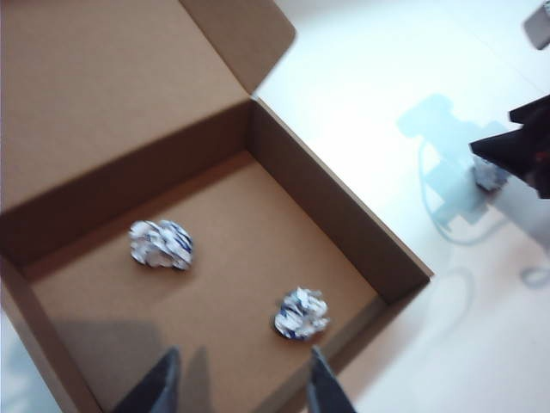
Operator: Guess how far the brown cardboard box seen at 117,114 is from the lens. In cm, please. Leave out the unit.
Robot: 27.1
